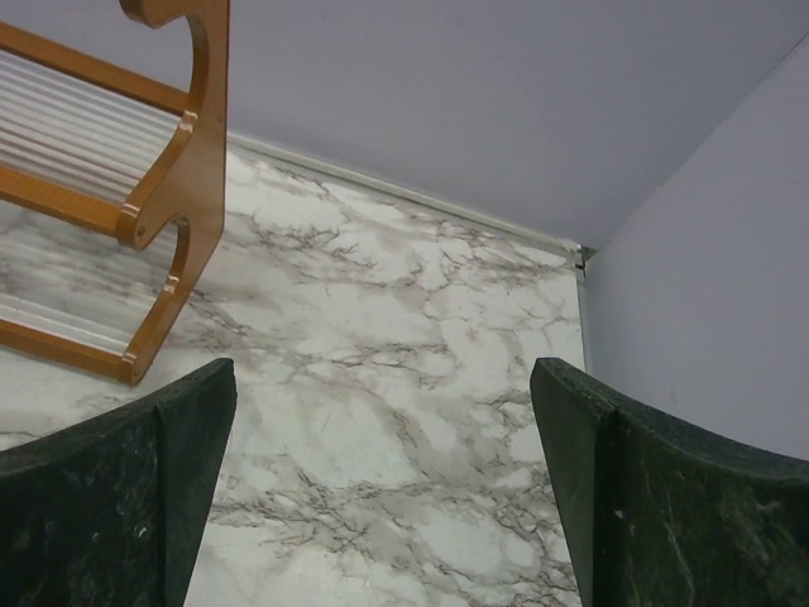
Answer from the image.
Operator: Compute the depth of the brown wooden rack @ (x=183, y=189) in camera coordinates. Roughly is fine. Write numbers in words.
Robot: Three hundred sixty-four millimetres.
